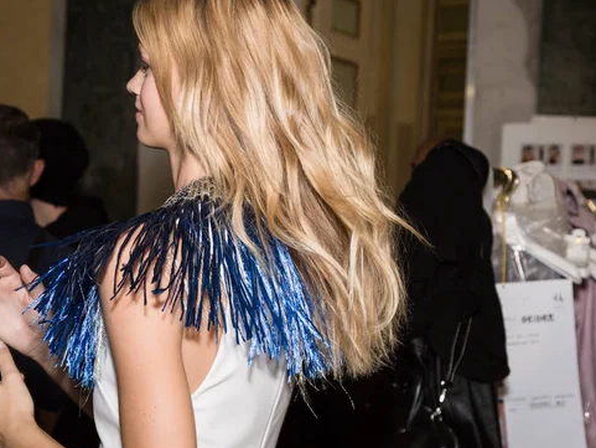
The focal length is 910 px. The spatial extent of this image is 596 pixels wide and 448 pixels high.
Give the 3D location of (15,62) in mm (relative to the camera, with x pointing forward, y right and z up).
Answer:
(4032, -1257, 717)

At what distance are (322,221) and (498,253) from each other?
1455 millimetres

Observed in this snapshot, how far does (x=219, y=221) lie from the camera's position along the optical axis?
1184 millimetres

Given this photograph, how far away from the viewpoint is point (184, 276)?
112 cm

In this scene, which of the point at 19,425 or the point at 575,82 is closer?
the point at 19,425

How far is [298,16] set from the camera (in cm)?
128

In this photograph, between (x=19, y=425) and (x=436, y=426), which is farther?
(x=436, y=426)

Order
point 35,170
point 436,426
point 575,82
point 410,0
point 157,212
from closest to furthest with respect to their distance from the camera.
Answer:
point 157,212, point 436,426, point 35,170, point 575,82, point 410,0

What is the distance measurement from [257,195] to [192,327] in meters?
0.19

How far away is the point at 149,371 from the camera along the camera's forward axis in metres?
1.06

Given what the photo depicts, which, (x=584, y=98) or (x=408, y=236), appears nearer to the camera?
(x=408, y=236)

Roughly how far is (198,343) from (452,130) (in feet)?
18.3

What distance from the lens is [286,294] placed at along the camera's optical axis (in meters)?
1.20

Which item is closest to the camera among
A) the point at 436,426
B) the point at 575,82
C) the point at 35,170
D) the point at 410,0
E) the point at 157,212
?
the point at 157,212

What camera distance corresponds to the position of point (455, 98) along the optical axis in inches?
249

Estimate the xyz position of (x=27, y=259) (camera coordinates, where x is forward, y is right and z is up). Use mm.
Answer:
(2255, -672, -89)

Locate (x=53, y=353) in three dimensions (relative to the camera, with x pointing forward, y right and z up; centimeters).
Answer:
(124, -33, -18)

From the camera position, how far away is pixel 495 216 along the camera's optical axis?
8.69 feet

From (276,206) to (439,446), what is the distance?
4.04 feet

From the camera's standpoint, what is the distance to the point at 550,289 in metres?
2.54

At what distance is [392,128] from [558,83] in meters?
1.96

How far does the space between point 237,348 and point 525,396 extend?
159cm

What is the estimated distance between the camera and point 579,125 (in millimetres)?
3717
